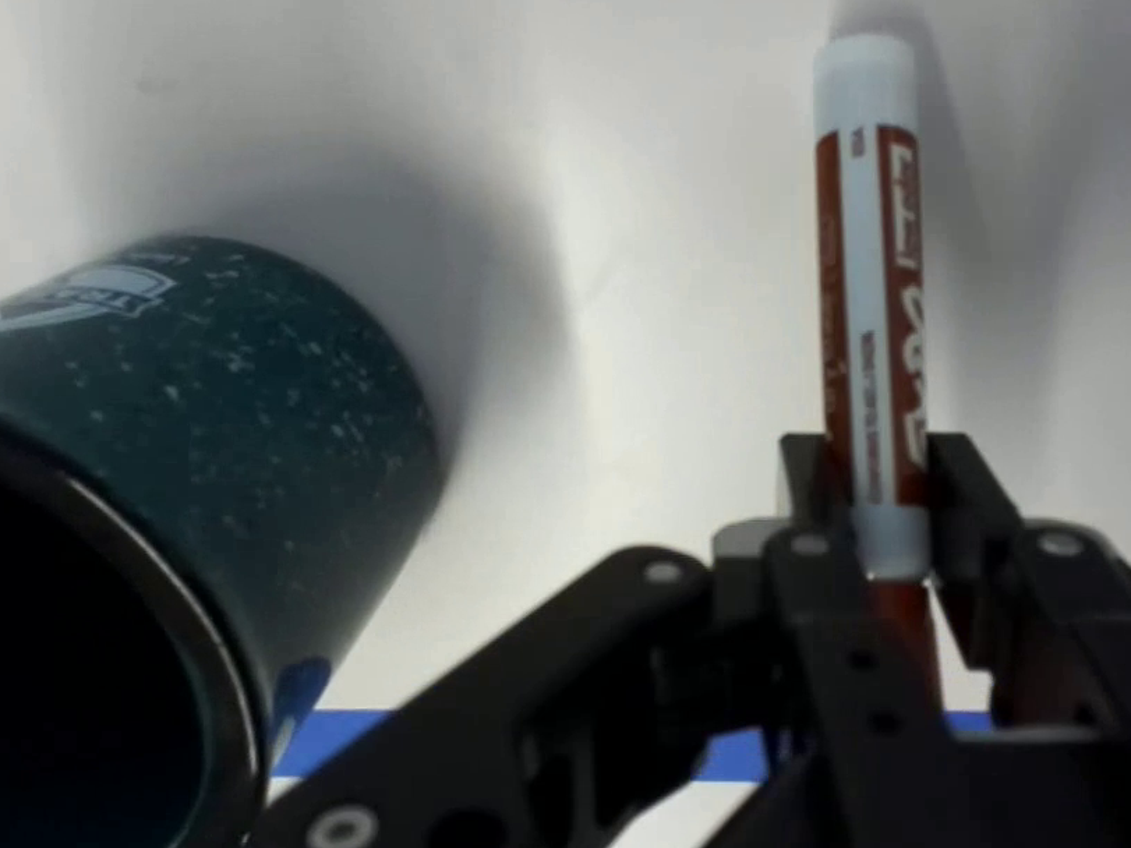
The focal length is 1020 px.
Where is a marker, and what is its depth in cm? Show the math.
Position in the image: (868, 117)
Edge pixels: (824, 363), (924, 359)
Apparent span = sqrt((924 - 824)^2 + (363 - 359)^2) = 100 px
Real span ≈ 1.7 cm
Distance = focal length * real span / apparent span = 1020 * 1.7 / 100 = 17.3 cm
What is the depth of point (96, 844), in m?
0.182
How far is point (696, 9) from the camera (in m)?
0.189
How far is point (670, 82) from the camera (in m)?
0.195
